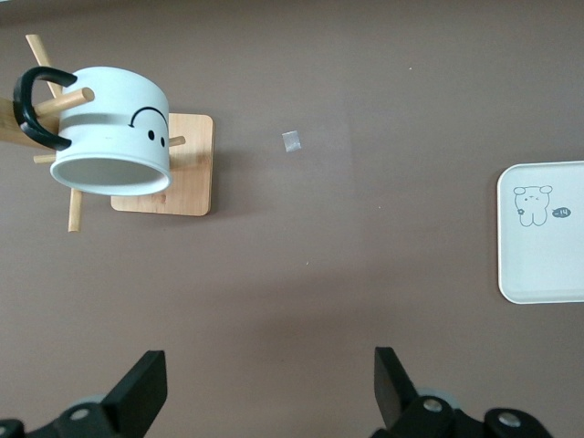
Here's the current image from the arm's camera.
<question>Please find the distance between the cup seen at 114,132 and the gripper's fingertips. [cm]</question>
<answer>21.7</answer>
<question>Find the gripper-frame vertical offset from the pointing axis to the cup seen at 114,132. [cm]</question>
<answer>up 12.3</answer>
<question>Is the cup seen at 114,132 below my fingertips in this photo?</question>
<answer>no</answer>
